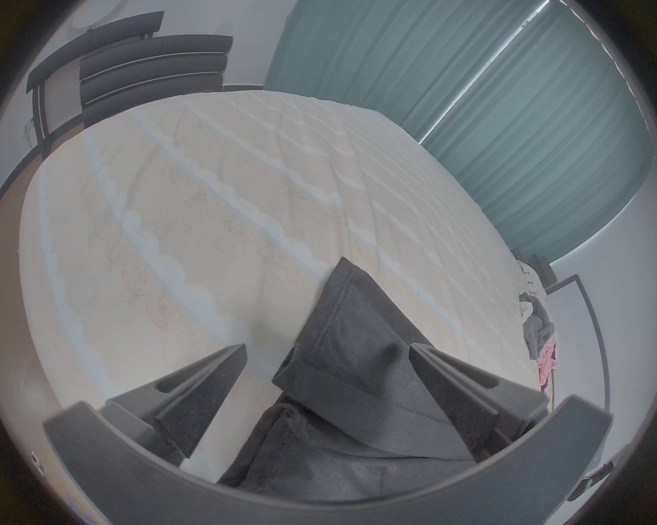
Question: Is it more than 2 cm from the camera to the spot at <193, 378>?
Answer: yep

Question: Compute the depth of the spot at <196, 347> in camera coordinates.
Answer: 8.1 cm

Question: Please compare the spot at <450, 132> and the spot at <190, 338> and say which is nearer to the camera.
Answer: the spot at <190, 338>

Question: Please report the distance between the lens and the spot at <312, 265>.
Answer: 14.2 cm

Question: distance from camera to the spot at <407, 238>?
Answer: 22.9 cm

